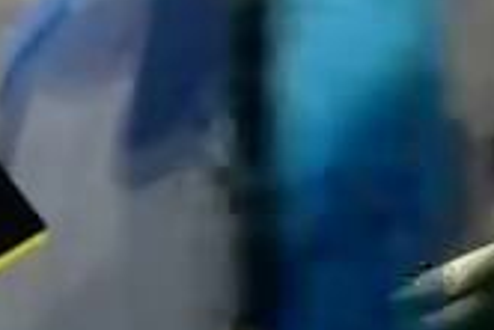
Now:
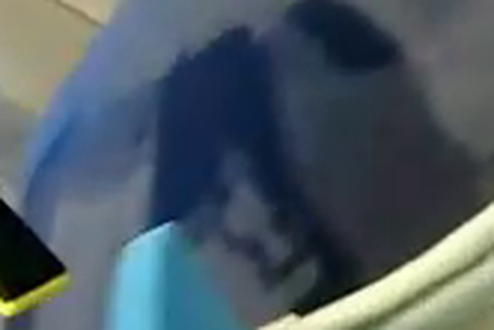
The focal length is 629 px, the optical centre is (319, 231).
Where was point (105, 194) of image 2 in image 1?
[82, 96]
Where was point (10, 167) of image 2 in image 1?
out of view
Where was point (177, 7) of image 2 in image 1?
out of view
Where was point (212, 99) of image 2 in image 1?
[206, 19]
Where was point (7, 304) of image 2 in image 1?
out of view
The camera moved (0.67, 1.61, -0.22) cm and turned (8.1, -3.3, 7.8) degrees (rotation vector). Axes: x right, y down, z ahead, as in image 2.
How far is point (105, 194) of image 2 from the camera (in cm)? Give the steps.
Match in image 1: (82, 96)
Lens distortion: too large to triangulate
Depth by eye ≈ 49.7 cm
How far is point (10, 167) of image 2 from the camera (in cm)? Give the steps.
Match in image 1: out of view, so can't triangulate
Depth by eye ≈ 201.5 cm
